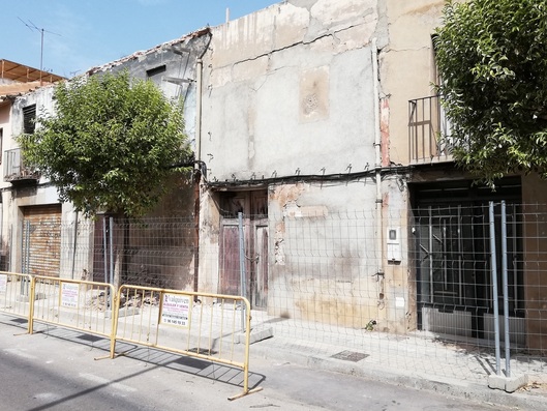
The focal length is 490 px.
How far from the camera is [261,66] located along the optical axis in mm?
11092

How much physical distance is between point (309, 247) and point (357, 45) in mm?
4091

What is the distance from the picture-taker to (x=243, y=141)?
37.0ft

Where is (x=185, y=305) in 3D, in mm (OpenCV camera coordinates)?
(-1186, 1355, 6610)

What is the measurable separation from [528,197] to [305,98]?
188 inches

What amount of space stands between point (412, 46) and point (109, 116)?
633cm

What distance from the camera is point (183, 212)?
1234 cm

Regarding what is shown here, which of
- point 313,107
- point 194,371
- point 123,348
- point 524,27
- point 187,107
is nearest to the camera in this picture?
point 524,27

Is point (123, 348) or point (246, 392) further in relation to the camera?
point (123, 348)

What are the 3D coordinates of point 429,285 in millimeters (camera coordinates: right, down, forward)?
(2778, 1416, 8636)

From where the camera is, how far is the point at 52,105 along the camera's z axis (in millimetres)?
16449

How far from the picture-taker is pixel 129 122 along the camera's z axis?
10629mm

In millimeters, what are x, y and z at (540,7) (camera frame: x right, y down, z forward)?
(2653, -1964, 4810)

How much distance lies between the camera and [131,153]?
33.9 feet

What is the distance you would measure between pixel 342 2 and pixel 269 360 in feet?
22.8

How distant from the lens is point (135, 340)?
25.5 feet

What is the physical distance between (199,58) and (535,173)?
27.7 ft

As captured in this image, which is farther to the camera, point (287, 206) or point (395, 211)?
point (287, 206)

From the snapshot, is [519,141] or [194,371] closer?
[519,141]

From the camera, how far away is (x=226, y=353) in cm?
750

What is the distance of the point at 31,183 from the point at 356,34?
1280cm

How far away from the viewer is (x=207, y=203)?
11.9 meters

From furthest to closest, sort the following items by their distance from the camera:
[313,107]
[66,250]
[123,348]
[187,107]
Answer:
[66,250] → [187,107] → [313,107] → [123,348]
